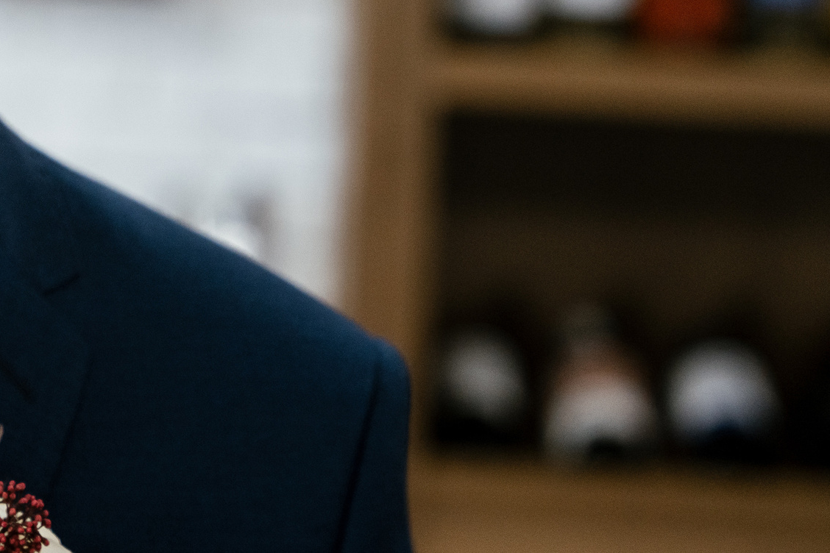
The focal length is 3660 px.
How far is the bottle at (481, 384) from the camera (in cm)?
326.7
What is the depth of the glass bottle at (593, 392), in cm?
324.7
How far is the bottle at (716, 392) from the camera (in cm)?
323.6
